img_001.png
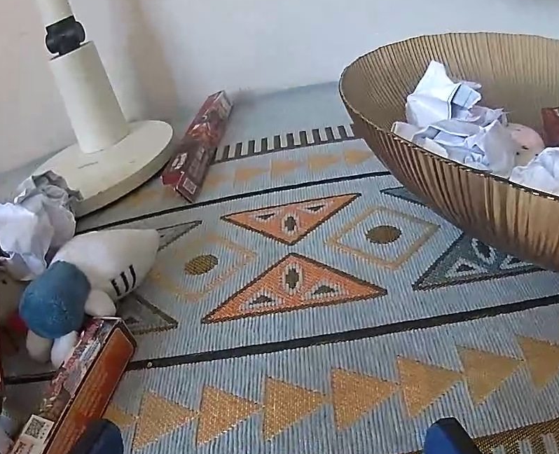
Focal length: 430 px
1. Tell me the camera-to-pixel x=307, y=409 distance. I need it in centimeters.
~15.0 cm
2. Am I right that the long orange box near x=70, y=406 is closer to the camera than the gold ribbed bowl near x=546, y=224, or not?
no
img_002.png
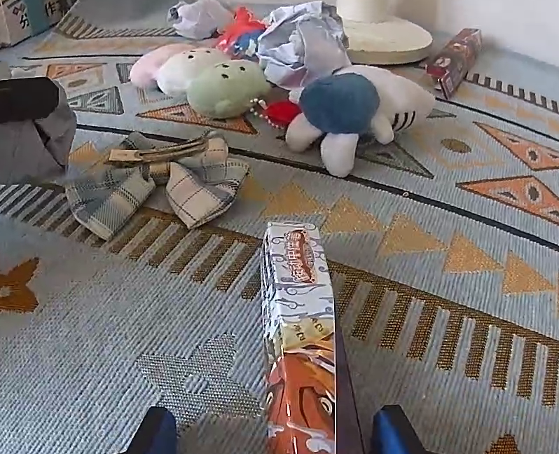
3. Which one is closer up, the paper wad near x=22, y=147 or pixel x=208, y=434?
pixel x=208, y=434
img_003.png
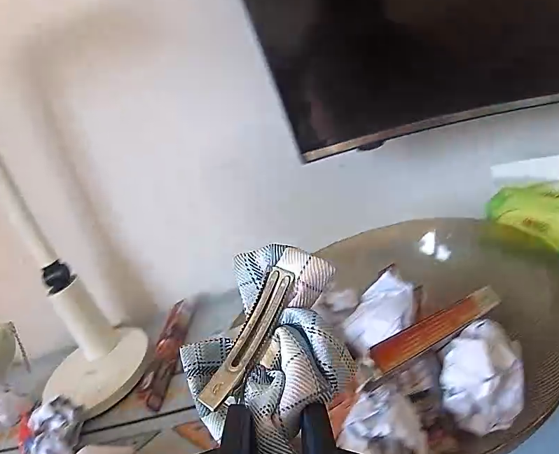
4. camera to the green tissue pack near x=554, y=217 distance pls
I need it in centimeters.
~36.3 cm
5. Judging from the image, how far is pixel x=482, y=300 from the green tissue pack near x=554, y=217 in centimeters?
~19.3 cm
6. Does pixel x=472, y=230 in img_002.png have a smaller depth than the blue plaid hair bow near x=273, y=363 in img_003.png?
no
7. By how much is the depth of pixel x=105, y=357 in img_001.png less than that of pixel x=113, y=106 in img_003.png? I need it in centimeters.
28.4 cm
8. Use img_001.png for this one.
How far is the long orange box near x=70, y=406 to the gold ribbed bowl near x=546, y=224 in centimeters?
~18.7 cm
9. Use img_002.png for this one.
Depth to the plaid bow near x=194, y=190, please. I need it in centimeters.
~18.6 cm
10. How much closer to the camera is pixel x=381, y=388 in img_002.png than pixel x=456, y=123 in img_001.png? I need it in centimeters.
7.1 cm
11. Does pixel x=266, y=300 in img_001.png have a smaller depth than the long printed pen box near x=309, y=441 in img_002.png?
no
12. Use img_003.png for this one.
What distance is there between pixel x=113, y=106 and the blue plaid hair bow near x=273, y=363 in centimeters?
~41.7 cm
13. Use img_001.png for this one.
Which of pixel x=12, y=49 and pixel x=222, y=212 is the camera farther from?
pixel x=12, y=49
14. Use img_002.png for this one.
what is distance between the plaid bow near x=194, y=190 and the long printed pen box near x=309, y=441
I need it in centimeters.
~12.2 cm
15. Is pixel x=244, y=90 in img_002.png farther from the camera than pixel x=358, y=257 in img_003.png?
no
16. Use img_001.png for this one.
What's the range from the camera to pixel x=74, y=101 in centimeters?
~34.5 cm
